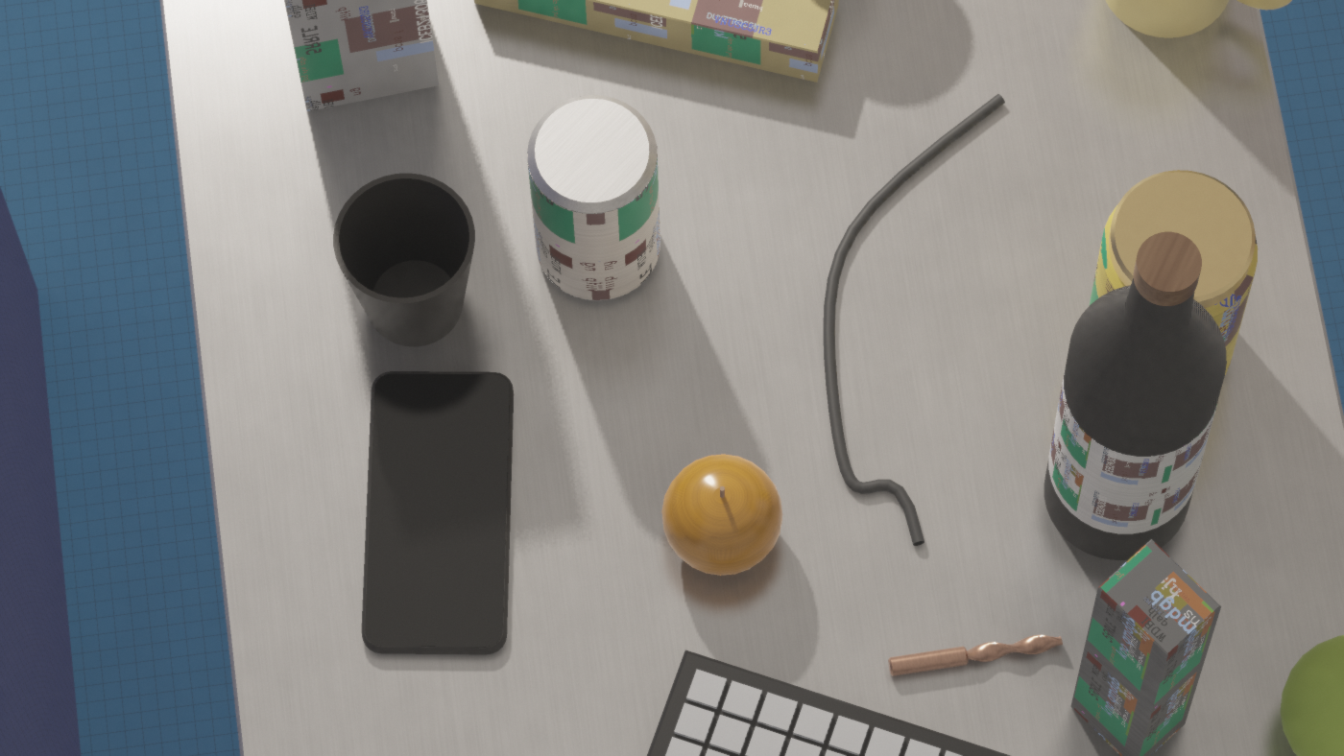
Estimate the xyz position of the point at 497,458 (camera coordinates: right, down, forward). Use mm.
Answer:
(-91, 42, 2358)

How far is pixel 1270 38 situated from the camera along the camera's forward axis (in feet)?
10.759

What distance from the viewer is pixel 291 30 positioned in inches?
92.52

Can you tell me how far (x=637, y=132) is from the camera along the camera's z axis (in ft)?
7.550

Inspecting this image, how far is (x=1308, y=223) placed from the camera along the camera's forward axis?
3.225m

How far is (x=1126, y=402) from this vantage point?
7.085 feet

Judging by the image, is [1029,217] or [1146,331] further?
[1029,217]

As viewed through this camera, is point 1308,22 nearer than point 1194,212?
No

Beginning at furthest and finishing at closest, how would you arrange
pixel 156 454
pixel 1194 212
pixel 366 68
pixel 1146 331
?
pixel 156 454
pixel 366 68
pixel 1194 212
pixel 1146 331

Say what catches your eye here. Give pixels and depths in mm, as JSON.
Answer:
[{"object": "can", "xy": [594, 197], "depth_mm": 2288}]

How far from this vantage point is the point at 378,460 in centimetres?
235.8

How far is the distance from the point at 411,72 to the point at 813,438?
0.294 metres

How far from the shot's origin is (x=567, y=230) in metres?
2.316

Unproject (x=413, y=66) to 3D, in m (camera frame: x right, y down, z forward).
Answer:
(-0.138, -0.166, 2.419)

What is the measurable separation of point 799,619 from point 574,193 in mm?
249

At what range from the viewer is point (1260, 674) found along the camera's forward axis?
2.318 m

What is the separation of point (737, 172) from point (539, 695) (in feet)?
1.018

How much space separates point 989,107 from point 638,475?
27.9 cm
